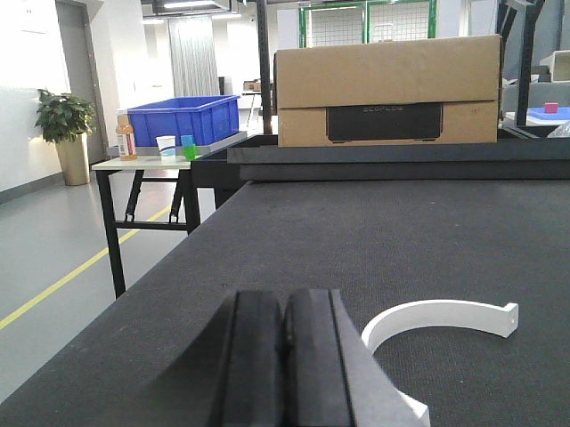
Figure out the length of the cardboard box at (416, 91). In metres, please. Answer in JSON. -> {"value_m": 0.47}
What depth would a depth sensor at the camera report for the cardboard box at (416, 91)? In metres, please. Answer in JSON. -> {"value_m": 0.95}
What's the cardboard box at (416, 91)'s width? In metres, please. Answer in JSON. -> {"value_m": 0.22}
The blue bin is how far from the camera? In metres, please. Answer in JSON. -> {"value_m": 1.75}
